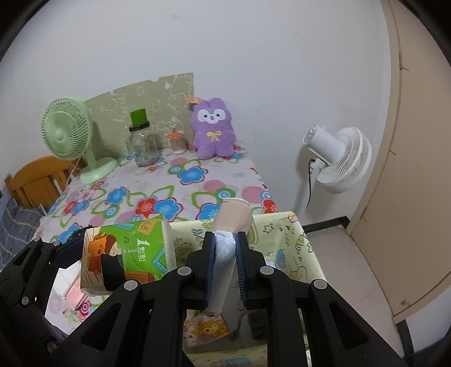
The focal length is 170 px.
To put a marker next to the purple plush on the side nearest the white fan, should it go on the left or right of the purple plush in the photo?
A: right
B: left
A
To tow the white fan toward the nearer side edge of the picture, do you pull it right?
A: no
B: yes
B
